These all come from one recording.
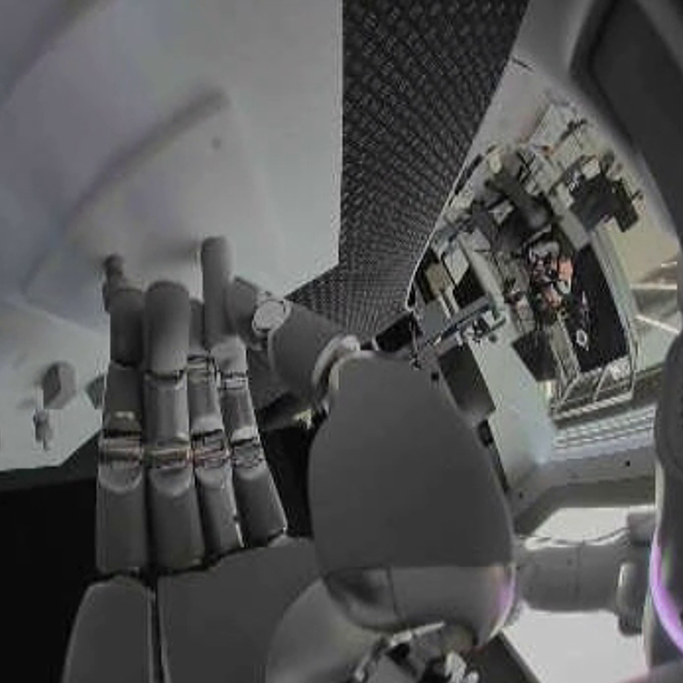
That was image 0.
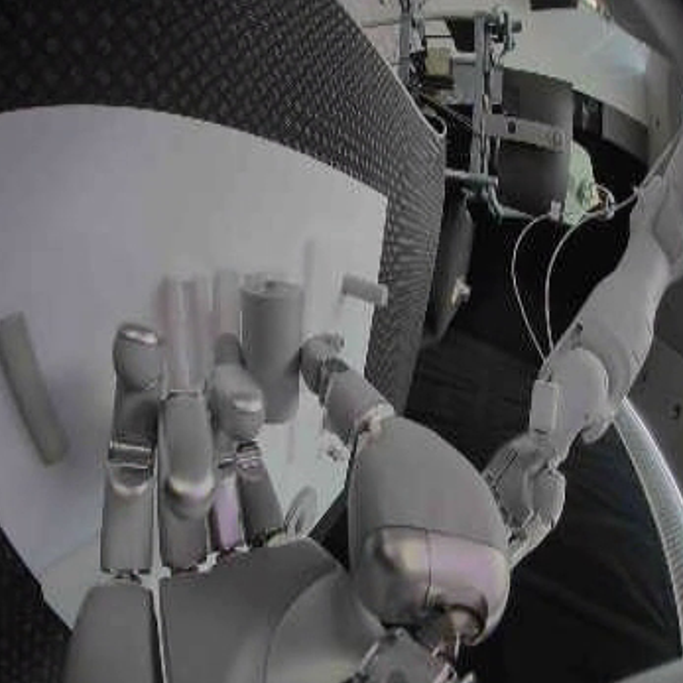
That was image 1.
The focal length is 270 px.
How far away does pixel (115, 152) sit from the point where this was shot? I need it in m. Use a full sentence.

Relative to the camera, pixel (115, 152) sits at a depth of 0.075 metres.

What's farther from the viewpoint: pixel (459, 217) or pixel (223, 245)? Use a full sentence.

Looking at pixel (459, 217) and pixel (223, 245), the one further back is pixel (459, 217).

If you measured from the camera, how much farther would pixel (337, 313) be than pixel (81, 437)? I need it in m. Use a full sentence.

How much farther pixel (337, 313) is than pixel (81, 437) from the camera: 0.182 metres.

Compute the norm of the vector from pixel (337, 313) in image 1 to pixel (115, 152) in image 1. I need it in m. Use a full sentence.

Pixel (337, 313) in image 1 and pixel (115, 152) in image 1 are 0.211 metres apart.

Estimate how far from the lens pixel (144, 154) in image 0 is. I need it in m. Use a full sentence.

The scene depth at pixel (144, 154) in image 0 is 0.070 metres.

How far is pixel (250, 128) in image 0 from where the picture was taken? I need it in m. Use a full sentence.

Pixel (250, 128) in image 0 has a depth from the camera of 0.093 metres.

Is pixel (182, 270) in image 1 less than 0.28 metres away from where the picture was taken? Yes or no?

Yes.

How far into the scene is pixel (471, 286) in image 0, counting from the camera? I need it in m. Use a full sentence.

The distance between the lens and pixel (471, 286) in image 0 is 1.349 metres.

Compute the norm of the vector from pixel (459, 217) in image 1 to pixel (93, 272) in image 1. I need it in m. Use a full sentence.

Between pixel (459, 217) in image 1 and pixel (93, 272) in image 1, the distance is 1.462 metres.

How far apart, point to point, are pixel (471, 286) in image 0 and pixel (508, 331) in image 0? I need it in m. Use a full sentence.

The Euclidean distance from pixel (471, 286) in image 0 to pixel (508, 331) in image 0 measures 2.024 metres.

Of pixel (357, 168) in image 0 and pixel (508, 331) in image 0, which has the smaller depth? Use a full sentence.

Weighing pixel (357, 168) in image 0 against pixel (508, 331) in image 0 for camera distance, the nearer is pixel (357, 168) in image 0.

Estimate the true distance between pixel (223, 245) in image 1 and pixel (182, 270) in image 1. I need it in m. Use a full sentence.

The Euclidean distance from pixel (223, 245) in image 1 to pixel (182, 270) in image 1 measures 0.028 metres.

